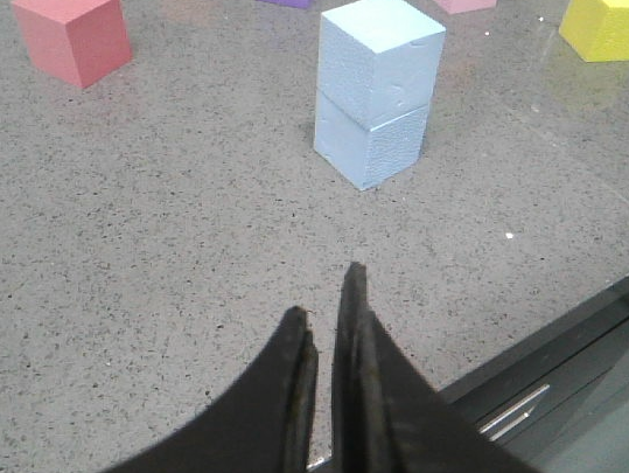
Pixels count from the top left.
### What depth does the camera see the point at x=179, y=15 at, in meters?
It's about 0.589 m away.

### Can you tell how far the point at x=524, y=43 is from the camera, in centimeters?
Estimated at 58.6 cm.

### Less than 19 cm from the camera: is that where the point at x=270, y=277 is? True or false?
false

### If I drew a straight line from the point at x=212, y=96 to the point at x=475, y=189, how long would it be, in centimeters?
Just about 23.8 cm.

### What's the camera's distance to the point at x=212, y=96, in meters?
It's about 0.500 m away.

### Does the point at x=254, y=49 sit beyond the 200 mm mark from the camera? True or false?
true

